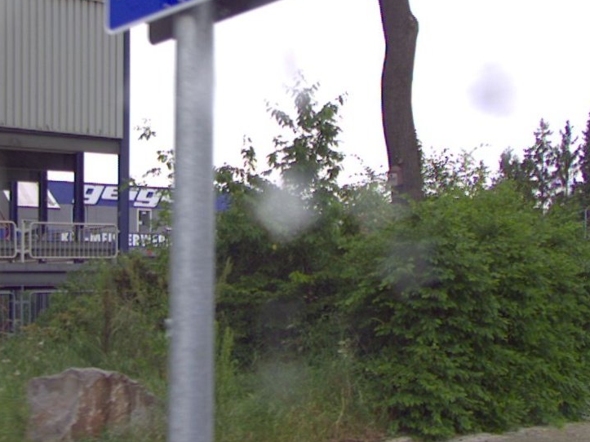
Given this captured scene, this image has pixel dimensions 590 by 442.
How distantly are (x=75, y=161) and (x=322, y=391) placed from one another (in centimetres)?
1472

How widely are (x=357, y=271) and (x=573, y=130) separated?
6502 cm

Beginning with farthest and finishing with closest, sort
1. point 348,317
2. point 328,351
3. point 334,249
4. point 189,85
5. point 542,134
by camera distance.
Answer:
1. point 542,134
2. point 334,249
3. point 348,317
4. point 328,351
5. point 189,85

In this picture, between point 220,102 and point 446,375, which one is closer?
point 220,102

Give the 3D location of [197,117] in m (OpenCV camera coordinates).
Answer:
(-0.32, -0.33, 2.70)

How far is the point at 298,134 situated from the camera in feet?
34.0

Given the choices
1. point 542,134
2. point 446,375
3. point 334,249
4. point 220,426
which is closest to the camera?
point 220,426

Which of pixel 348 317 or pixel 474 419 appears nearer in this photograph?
pixel 474 419

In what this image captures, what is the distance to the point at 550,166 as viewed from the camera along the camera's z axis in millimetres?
70233

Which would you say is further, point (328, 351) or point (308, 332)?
point (308, 332)

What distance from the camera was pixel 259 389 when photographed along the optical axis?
723 cm

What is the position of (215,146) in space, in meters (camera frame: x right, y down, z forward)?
(-0.26, -0.24, 2.69)

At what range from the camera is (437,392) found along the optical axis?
8.21 meters

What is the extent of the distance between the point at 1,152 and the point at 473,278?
48.1ft

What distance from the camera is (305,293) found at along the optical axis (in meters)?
10.4

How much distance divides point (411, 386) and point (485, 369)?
2.87ft

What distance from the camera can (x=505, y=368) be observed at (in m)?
8.99

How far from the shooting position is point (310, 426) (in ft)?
23.7

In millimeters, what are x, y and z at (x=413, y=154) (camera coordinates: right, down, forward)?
(1811, -980, 13491)

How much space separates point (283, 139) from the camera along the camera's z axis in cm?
967

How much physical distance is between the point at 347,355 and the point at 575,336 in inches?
151

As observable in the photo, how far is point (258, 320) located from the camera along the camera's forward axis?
1007cm

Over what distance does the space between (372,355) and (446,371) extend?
0.87m
